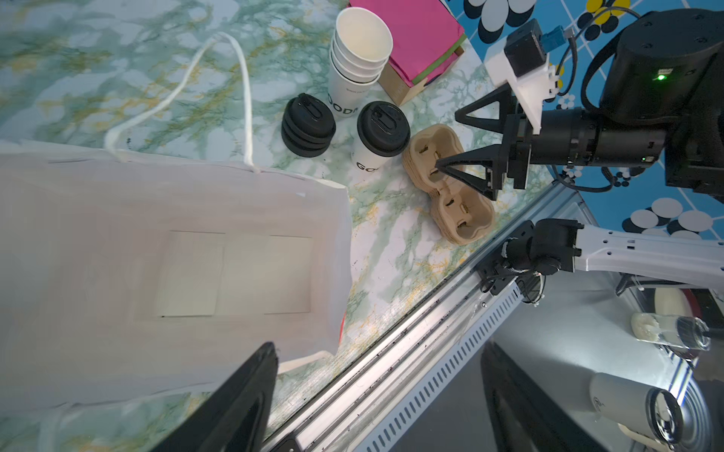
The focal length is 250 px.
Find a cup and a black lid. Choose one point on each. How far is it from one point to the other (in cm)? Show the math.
Cup: pixel (363, 36), depth ≈ 37.1 cm
Black lid: pixel (383, 126), depth ≈ 38.8 cm
Offset in the image plane ≈ 12.1 cm
Depth offset = 38.8 - 37.1 = 1.7 cm
Total distance = sqrt(offset in the image plane^2 + depth offset^2) = sqrt(12.1^2 + 1.7^2) = 12.2 cm
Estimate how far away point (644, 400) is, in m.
0.460
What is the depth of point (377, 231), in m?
0.478
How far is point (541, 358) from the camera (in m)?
0.527
